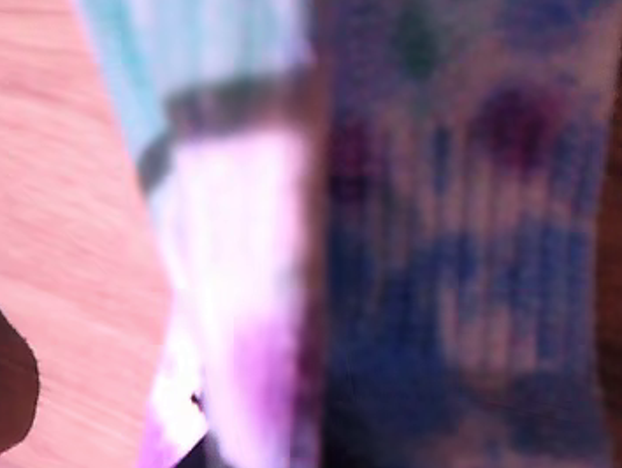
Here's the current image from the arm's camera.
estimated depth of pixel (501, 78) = 123 millimetres
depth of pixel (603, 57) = 121 millimetres
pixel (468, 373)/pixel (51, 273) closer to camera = Pixel (468, 373)
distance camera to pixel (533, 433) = 126 millimetres
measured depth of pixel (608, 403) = 131 millimetres
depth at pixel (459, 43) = 122 millimetres
